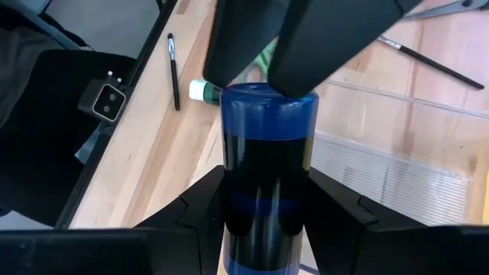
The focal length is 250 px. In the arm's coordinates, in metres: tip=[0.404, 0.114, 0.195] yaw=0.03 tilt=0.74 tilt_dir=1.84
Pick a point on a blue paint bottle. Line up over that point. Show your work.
Blue paint bottle: pixel (267, 153)
Spot straight below the gripper: (267, 178)
Offset right in the image ≈ 0.005 m
Offset up in the image ≈ 0.000 m
Image right, in the arm's axes = (cos(yaw), sin(yaw)) = (cos(0.03), sin(0.03)) = (1.000, 0.030)
Image up, in the arm's axes = (-sin(yaw), cos(yaw)) = (-0.030, 1.000)
Move = offset right × image right + offset up × image up = 0.005 × (1.000, 0.030) + 0.000 × (-0.030, 1.000) = (0.005, 0.000) m
New position = tip + move = (0.404, 0.114) + (0.005, 0.000) = (0.409, 0.114) m
Length of the move = √(0.005² + 0.000²) = 0.005 m
Lined up already (within 0.02 m)? 0.005 < 0.02, so yes
